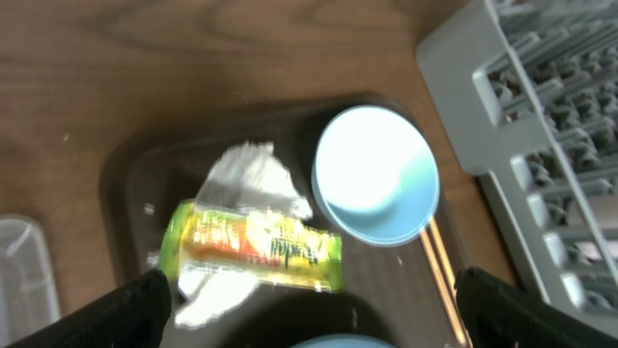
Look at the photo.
1. Which is nearest the camera out of the green-and-yellow wrapper at column 253, row 246 and the small light-blue bowl at column 375, row 174?
the green-and-yellow wrapper
2. Estimate how far from the lens the crumpled white tissue at column 245, row 179 is. Measure in inches. A rough figure will do. Write numbers in words.
eleven inches
3. Is the chopsticks at column 439, row 271 more than 30 inches from where the picture was taken?
no
4. Which one is closer up, the spot at pixel column 303, row 21 or the spot at pixel column 75, row 73?
the spot at pixel column 75, row 73
5. Could you estimate how far the spot at pixel column 67, row 45 is from the camera in inches? A rough figure will do. Write numbers in words.
ten inches
